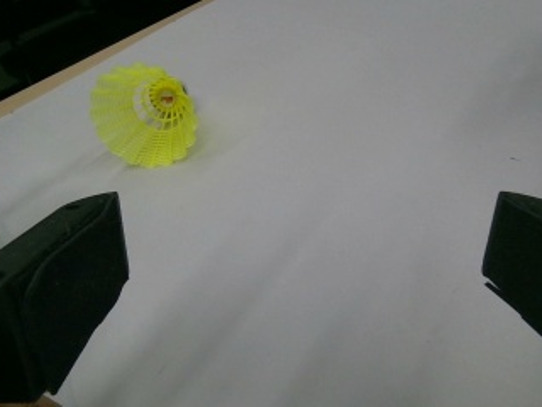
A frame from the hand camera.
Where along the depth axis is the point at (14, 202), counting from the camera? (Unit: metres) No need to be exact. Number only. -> 0.24
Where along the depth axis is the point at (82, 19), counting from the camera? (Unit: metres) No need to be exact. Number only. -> 1.28
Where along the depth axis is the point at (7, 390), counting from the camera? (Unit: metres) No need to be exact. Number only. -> 0.06
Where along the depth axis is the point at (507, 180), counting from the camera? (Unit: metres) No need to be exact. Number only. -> 0.19
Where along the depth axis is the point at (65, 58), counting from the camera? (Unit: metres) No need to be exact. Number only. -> 1.04
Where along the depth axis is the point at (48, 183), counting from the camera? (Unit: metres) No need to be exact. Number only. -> 0.25
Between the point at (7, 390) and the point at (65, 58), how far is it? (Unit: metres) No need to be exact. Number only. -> 1.20
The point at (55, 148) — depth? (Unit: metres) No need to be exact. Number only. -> 0.28
